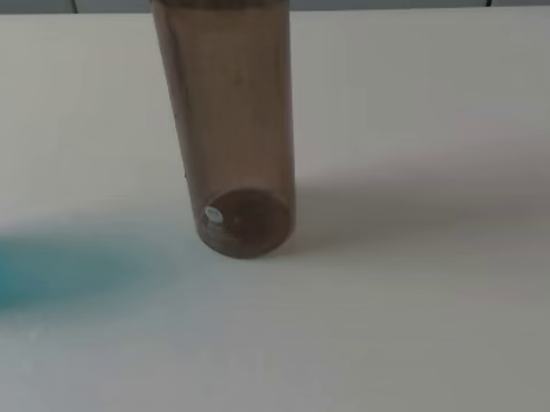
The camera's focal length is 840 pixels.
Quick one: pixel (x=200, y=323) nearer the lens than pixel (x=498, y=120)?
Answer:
Yes
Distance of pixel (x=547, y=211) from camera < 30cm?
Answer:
No
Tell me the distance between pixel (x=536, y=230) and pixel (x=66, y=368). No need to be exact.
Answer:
Straight line: 28cm.
